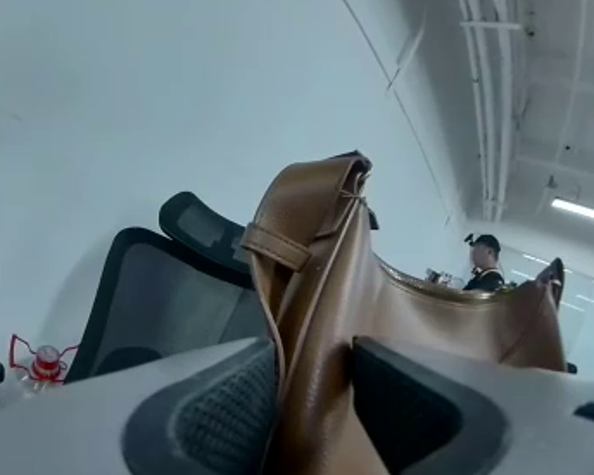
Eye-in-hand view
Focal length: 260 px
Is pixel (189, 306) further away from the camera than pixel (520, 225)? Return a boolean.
False

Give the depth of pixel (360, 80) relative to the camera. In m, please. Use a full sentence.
Relative to the camera, pixel (360, 80) sits at a depth of 1.23 meters.

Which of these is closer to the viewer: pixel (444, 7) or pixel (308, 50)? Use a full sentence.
Comparing pixel (444, 7) with pixel (308, 50), the nearer to the camera is pixel (308, 50).

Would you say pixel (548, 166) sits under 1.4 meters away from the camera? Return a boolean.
False

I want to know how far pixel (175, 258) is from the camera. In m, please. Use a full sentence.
Pixel (175, 258) is at a depth of 0.69 meters.

